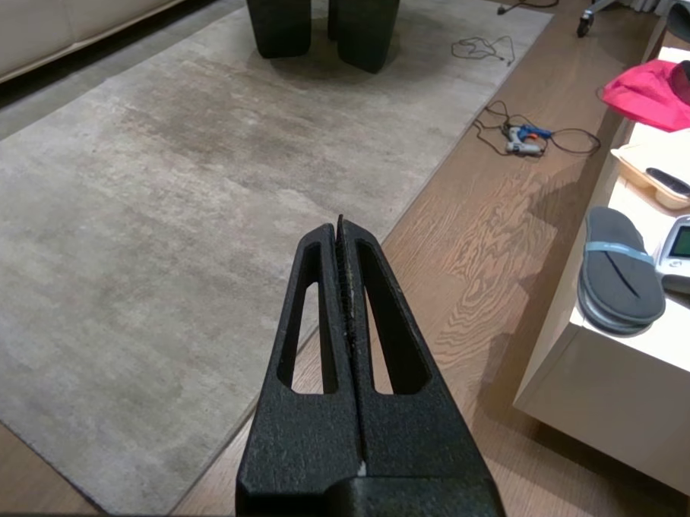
> Which would the camera see as farther away: the point at [192, 404] or the point at [531, 92]?
Farther: the point at [531, 92]
> What's the length of the vector from the point at [172, 317] to the point at [363, 116]?
Estimated: 1.11 m.
> Checking: how far is the point at [252, 197] from the point at [192, 404]?
Close to 0.71 m.
> Distance of the point at [531, 92] relative to the point at [425, 161]?
Best guess: 0.71 m.
> how much farther is the point at [441, 74] compared to the point at [172, 317]
Close to 0.96 m.
> Say whether the point at [363, 116] is located less than 1 m from the camera that shot this.
no
